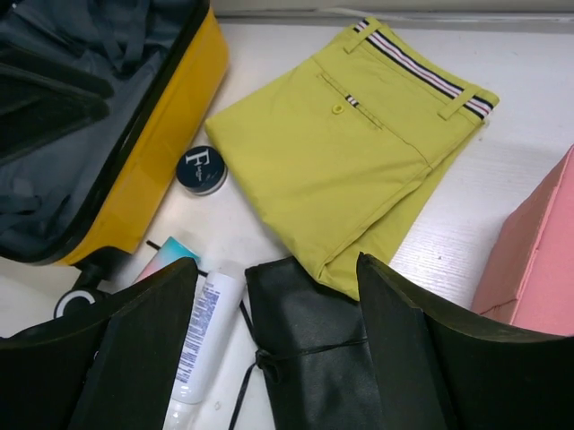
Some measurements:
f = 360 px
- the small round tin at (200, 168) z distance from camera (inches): 18.0
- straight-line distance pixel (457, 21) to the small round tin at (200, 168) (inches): 16.0
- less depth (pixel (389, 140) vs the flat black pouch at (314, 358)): flat black pouch at (314, 358)
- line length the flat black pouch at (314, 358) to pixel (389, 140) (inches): 9.8
